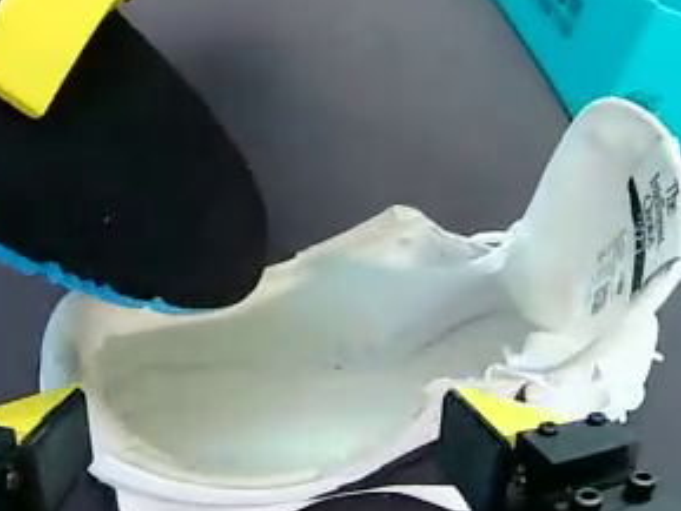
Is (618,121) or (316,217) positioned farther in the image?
(316,217)

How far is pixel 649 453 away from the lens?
0.240 metres

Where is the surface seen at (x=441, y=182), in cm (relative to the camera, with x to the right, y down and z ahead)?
(7.0, -4.8, 33.0)

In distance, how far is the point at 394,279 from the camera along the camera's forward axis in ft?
0.560

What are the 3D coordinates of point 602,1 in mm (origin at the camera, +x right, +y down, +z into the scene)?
(227, -202, 334)

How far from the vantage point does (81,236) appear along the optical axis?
8.3 cm

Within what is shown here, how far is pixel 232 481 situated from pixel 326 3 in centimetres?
45.0

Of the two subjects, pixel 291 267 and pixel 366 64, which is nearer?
pixel 291 267

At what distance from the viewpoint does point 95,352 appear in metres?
0.124

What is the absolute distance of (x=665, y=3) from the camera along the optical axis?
0.535 meters

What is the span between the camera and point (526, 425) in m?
0.090

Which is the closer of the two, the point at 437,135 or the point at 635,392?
the point at 635,392

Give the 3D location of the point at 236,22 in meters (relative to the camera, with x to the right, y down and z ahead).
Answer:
(-0.090, -0.212, 0.409)

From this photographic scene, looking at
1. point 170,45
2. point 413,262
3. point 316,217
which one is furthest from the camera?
point 170,45

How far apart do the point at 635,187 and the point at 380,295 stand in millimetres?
93

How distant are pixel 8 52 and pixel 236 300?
0.076 m

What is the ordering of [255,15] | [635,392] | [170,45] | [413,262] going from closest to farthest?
[413,262] → [635,392] → [170,45] → [255,15]

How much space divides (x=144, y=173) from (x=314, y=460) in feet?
0.318

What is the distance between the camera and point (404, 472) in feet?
0.686

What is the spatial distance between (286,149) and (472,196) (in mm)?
130

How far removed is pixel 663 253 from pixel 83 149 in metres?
0.138

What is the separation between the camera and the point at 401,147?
344mm

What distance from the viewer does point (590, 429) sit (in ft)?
0.266
